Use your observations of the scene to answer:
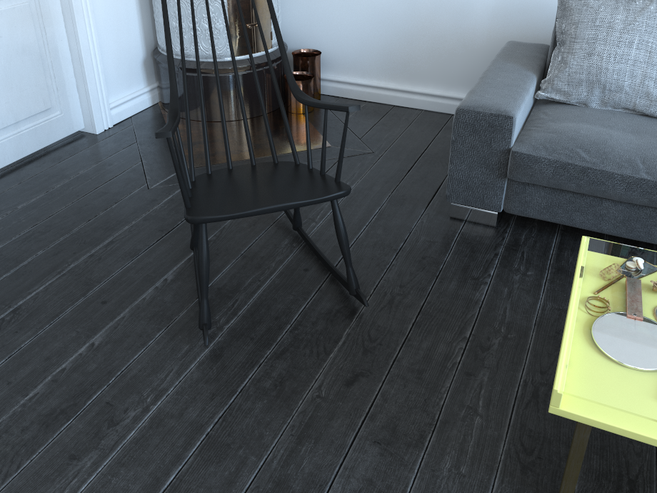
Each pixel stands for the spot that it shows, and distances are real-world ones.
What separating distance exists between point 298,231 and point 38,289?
0.94 m

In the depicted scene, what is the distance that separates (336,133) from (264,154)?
45 cm

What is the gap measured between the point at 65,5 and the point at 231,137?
1019mm

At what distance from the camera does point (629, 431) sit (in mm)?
1226

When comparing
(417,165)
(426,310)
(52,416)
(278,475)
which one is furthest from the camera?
(417,165)

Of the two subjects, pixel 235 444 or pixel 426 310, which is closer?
pixel 235 444

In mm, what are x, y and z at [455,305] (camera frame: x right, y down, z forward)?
(417, 190, 2093)

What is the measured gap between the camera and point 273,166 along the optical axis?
220 centimetres

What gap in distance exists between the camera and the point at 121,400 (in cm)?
176

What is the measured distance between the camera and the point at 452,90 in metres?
3.45

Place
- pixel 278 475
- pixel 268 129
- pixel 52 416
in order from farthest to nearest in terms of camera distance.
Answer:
pixel 268 129 > pixel 52 416 > pixel 278 475

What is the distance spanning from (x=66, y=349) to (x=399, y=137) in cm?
196

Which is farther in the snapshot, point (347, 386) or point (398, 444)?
point (347, 386)

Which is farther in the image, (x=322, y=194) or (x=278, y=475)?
(x=322, y=194)

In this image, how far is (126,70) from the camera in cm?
339

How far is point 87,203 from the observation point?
2.66 meters

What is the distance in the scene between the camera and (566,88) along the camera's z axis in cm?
251

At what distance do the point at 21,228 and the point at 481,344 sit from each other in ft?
5.92

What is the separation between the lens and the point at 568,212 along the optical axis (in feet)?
7.60

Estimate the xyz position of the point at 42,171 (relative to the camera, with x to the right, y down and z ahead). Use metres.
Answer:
(-1.34, -0.35, 2.91)

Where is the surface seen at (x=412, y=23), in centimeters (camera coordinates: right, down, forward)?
(46, -122, 335)

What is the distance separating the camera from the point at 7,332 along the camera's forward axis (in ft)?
6.51

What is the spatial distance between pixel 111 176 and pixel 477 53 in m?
1.98
